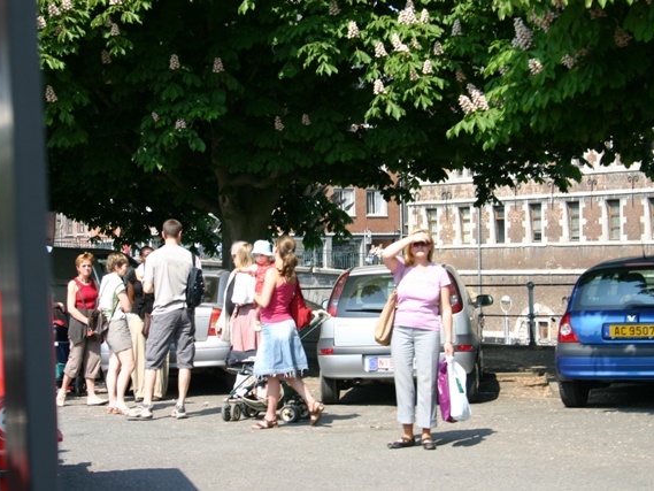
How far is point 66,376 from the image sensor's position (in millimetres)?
12963

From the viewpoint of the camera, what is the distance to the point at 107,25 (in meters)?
14.7

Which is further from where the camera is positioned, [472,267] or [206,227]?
[472,267]

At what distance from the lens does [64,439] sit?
32.8ft

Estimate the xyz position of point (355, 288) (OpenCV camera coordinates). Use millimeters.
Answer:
(316, 468, 12840)

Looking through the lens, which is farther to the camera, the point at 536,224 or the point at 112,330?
the point at 536,224

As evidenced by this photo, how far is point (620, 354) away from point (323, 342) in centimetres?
312

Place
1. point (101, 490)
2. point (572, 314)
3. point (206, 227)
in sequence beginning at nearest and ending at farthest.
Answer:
point (101, 490)
point (572, 314)
point (206, 227)

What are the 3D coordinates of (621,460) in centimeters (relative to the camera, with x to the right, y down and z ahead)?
(214, 156, 850)

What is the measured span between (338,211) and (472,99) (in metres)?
11.6

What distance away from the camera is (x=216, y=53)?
15.6m

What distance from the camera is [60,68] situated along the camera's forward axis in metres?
14.5

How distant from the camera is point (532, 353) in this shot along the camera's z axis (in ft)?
67.0

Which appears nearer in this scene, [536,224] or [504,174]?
[504,174]

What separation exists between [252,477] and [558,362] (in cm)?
461

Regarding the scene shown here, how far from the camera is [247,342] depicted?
456 inches

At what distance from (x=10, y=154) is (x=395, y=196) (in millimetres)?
19431

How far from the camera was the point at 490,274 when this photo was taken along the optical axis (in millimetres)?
75113

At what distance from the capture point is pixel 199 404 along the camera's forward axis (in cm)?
1293

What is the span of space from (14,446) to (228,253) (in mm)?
17283

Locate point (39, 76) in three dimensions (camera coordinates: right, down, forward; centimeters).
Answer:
(-37, -22, 151)

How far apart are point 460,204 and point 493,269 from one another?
195 inches

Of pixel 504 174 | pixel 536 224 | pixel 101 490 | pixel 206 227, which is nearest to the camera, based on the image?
pixel 101 490
